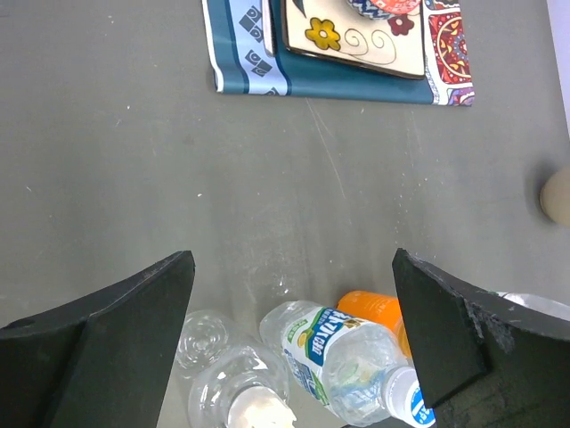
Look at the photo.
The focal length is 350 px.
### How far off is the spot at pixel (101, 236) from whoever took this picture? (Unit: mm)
The spot at pixel (101, 236) appears at a camera distance of 315 millimeters.

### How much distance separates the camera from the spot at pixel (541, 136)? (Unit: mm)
The estimated depth of the spot at pixel (541, 136) from the camera is 612 millimeters.

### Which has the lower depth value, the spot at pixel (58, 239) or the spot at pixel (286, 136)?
In this photo, of the spot at pixel (58, 239) and the spot at pixel (286, 136), the one closer to the camera is the spot at pixel (58, 239).

